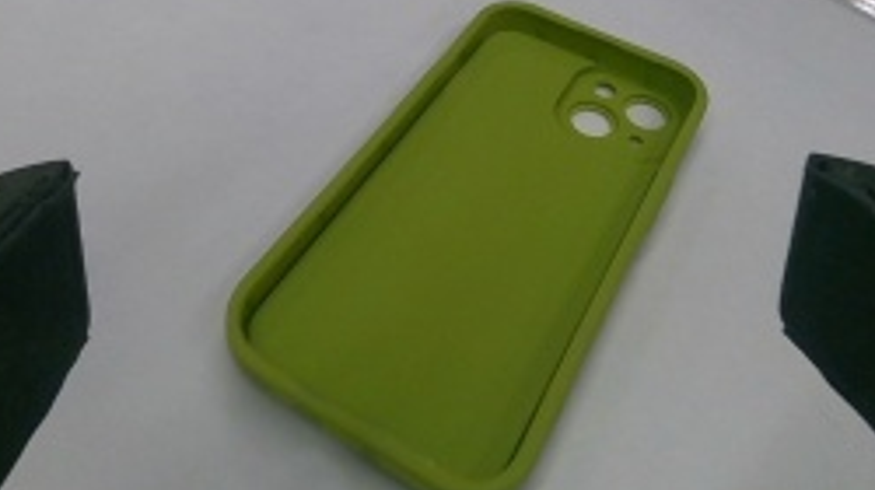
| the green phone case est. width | 8 centimetres |
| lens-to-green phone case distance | 20 centimetres |
